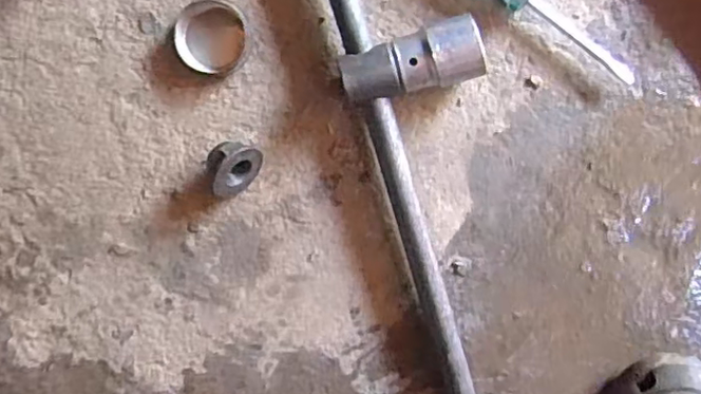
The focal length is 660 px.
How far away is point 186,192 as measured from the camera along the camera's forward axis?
0.48 m

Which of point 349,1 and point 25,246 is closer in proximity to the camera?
point 349,1

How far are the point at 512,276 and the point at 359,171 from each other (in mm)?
136

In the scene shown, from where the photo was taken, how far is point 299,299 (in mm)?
490

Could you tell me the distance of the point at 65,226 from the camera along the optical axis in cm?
48.6

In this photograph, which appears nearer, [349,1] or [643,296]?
[349,1]

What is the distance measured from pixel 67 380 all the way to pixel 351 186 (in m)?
0.25

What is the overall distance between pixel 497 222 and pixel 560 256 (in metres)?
0.05

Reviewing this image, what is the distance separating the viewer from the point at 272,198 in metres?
0.48

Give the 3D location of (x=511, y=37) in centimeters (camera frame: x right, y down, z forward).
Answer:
(11.6, -11.5, 45.8)

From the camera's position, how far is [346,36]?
43.6 centimetres

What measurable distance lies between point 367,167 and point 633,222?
0.20 metres

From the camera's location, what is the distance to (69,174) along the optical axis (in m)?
0.48

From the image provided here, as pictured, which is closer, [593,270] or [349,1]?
[349,1]

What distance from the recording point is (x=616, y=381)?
48.6 centimetres

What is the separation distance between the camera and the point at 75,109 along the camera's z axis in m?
0.47

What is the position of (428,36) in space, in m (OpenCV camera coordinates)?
(0.051, -0.105, 0.420)

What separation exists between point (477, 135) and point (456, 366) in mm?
162

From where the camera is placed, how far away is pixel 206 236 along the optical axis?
0.48 metres

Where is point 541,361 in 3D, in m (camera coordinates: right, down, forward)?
(0.142, 0.120, 0.495)

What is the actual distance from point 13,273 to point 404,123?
295 millimetres
